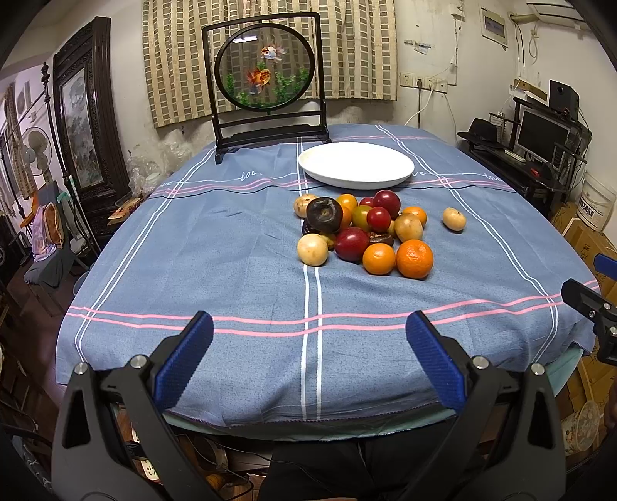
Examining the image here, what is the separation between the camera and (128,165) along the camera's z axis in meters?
1.25

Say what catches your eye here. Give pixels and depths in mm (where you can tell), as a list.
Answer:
- dark cabinet (91, 127)
- empty white plate (357, 165): 524 mm
- framed round goldfish screen (266, 83): 587 mm

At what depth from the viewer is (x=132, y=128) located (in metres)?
1.14

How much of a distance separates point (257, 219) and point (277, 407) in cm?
27.2

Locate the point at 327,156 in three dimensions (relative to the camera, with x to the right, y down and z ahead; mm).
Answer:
(47, -217, 557)

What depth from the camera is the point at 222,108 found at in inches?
42.09

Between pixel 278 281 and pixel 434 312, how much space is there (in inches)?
6.77

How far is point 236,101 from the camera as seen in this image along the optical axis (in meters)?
0.61

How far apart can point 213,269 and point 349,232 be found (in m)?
0.18

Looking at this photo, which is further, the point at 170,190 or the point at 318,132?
the point at 318,132

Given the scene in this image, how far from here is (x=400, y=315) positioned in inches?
8.32

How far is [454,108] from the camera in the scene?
1.15 metres

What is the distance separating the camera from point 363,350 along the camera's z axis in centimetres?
18.6

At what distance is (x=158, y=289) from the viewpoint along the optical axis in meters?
0.26

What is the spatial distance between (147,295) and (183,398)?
0.15 m

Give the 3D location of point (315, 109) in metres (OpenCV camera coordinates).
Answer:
(0.041, -0.776, 1.209)

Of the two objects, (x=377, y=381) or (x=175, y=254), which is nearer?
(x=377, y=381)
